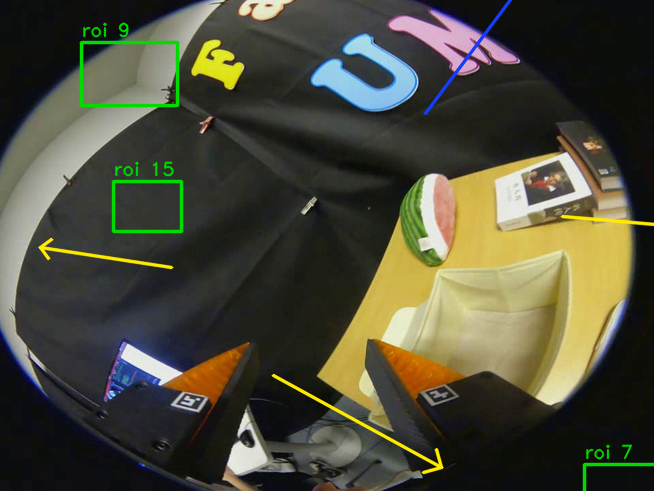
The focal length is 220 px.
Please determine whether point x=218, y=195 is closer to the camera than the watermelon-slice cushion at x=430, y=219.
No.

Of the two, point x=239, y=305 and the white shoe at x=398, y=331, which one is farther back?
Point x=239, y=305.

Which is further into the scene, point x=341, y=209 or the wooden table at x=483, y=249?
Point x=341, y=209.

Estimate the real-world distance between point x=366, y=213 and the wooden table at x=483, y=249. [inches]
Approx. 25.7 inches.

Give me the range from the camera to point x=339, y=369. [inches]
Approx. 20.9 inches.

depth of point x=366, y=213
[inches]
Approx. 40.7 inches.

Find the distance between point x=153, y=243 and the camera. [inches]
Approx. 28.4 inches.

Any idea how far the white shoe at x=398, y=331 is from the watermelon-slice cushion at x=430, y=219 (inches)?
Approx. 12.4 inches.

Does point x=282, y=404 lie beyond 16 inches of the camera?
Yes.

